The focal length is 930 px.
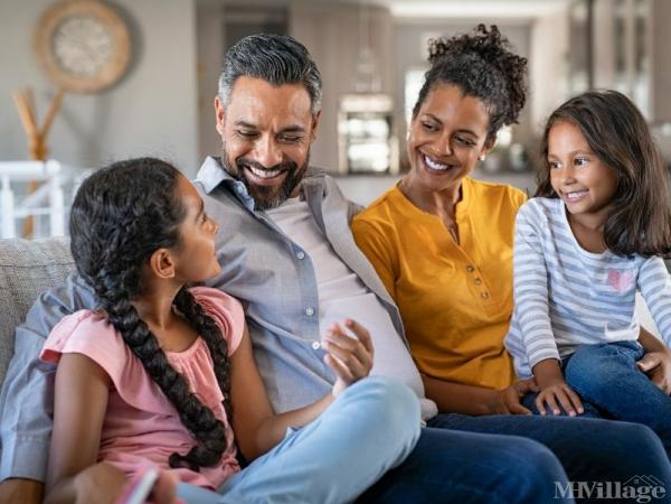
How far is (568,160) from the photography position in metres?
1.83

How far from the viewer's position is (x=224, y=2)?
324 inches

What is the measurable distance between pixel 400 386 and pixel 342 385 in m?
0.10

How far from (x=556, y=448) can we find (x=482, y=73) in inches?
36.5

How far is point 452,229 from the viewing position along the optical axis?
6.70ft

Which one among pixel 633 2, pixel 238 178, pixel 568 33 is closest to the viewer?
pixel 238 178

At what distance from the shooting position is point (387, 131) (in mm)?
8453

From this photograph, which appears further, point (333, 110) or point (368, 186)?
point (333, 110)

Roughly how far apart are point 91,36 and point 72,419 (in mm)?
5677

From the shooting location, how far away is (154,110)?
665 cm

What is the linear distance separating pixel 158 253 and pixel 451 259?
2.44 feet

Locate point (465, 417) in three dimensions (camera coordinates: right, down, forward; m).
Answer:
(0.24, 0.30, 1.71)

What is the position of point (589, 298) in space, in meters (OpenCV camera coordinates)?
(0.50, 0.09, 1.83)

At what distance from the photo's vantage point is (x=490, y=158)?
8422 mm

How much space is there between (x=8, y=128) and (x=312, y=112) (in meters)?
5.15

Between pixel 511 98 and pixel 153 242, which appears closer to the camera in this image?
pixel 153 242

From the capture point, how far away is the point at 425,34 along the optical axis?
913 cm

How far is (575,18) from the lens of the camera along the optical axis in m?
8.00

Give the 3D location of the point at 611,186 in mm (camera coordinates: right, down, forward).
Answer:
(542, -129, 1833)

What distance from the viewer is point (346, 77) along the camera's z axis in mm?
8547

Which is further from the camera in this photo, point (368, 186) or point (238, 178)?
point (368, 186)

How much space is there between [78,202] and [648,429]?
97cm

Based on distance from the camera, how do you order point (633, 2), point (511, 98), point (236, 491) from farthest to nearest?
point (633, 2) → point (511, 98) → point (236, 491)
